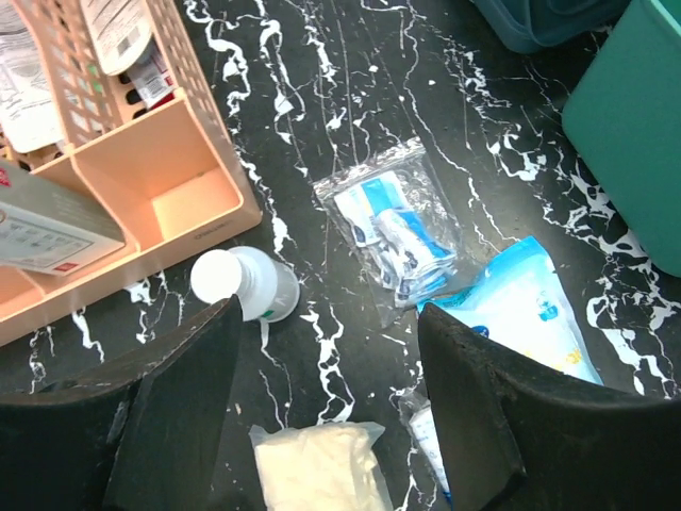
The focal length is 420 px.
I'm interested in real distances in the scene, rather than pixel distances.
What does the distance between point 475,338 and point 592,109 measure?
225 millimetres

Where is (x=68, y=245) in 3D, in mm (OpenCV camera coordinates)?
(-172, -8, 270)

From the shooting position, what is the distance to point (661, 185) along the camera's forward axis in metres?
0.234

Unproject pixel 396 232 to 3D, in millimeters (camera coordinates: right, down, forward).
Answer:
(43, -17, 284)

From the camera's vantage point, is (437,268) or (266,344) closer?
(437,268)

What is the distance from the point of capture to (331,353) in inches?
11.83

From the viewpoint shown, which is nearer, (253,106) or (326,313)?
(326,313)

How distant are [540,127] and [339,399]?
0.813 ft

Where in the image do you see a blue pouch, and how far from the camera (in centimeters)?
(527, 309), 26.1 centimeters

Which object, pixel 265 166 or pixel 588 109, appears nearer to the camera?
pixel 588 109

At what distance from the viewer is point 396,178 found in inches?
12.38

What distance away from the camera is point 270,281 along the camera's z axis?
0.812 ft

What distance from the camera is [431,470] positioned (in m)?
0.275

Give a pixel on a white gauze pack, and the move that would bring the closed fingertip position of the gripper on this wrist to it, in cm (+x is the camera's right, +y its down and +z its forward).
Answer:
(320, 468), offset (-0.6, 11.4, 11.4)

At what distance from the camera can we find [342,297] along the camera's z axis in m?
0.307

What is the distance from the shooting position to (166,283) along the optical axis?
33.1 cm

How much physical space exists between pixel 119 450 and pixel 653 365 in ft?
1.037

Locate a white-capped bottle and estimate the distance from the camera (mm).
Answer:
(239, 285), 217 mm

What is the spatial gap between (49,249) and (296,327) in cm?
17.0

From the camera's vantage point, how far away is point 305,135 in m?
0.337
